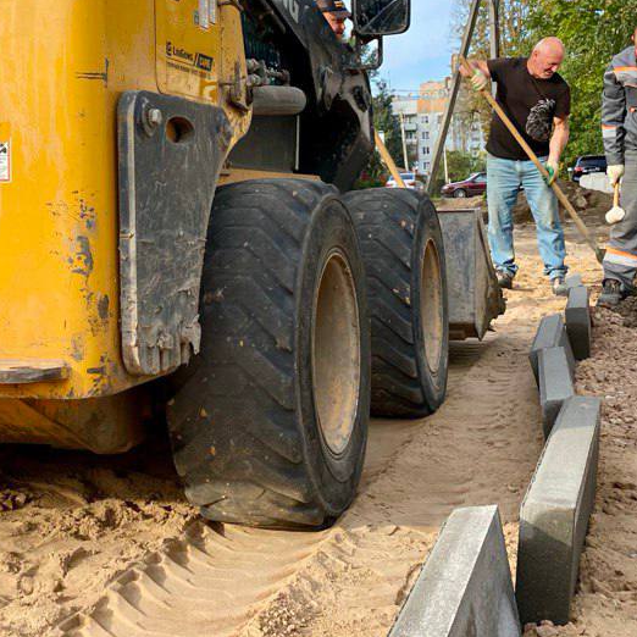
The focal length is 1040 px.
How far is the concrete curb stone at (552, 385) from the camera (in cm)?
435.5
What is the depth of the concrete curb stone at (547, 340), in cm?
543.8
